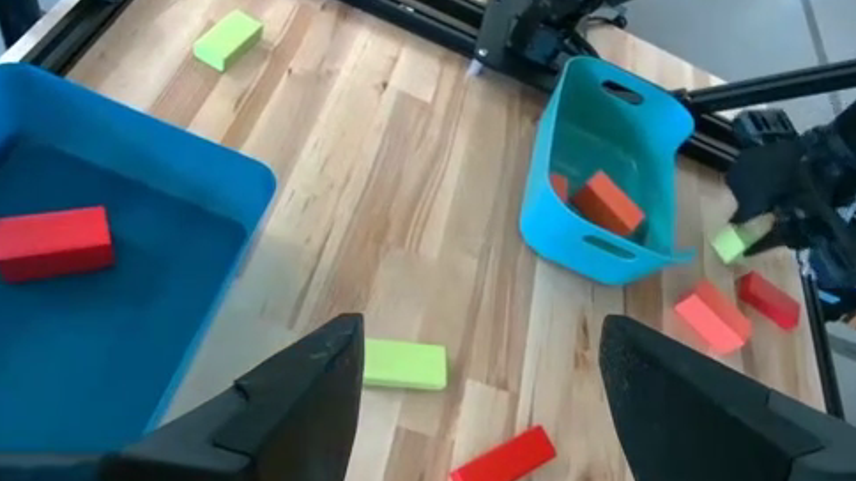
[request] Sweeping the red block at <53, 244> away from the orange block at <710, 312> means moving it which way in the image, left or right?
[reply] Left.
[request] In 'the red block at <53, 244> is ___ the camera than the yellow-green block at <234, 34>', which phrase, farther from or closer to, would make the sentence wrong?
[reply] Farther from.
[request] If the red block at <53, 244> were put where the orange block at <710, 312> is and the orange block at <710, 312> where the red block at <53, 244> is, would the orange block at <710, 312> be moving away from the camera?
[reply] No.
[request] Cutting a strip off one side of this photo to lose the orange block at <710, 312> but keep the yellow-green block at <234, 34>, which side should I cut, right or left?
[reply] Right.
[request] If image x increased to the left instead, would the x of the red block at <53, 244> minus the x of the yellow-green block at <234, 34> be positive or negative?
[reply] Positive.
